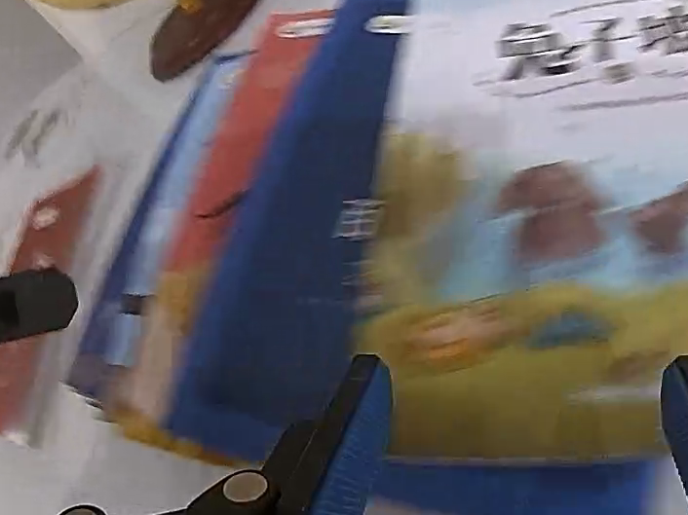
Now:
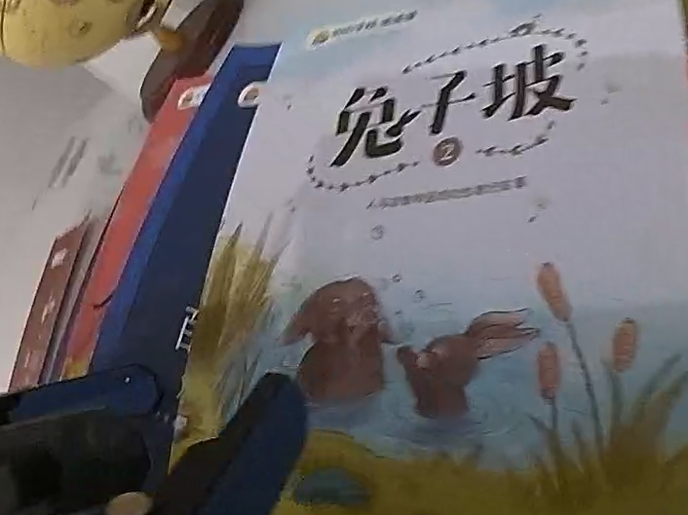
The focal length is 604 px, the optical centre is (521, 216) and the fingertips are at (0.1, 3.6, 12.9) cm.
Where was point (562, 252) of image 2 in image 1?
out of view
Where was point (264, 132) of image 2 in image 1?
[421, 52]
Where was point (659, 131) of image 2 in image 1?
out of view
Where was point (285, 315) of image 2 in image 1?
[486, 195]
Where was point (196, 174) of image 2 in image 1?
[337, 89]
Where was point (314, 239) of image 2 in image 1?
[503, 135]
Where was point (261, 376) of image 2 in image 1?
[474, 246]
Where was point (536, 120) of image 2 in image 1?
out of view
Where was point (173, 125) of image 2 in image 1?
[283, 51]
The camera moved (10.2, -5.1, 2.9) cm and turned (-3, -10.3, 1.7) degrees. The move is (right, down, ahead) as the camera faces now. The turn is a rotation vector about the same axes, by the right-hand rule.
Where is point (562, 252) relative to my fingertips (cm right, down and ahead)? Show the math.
Same point in image 1: out of view, so can't triangulate
Estimated depth ≈ 15.9 cm
Right of the camera = (x - centre x) × depth / focal length = (562 - 521) × 15.9 / 604 = 1.1 cm
Down from the camera = (y - centre y) × depth / focal length = (252 - 216) × 15.9 / 604 = 0.9 cm
Offset = (right, down, depth) - fingertips = (1.1, 0.9, 15.9) - (0.1, 3.6, 12.9) = (1.0, -2.7, 3.0) cm
Between the fingers? no
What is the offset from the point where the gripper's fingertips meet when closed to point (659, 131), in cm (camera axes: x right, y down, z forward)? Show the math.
Same point in image 1: out of view, so can't triangulate
Estimated depth ≈ 16.5 cm
Right of the camera ≈ 3.9 cm
Down from the camera ≈ -2.4 cm
Offset = (right, down, depth) - fingertips = (3.9, -2.4, 16.5) - (0.1, 3.6, 12.9) = (3.8, -6.0, 3.6) cm
Between the fingers? no
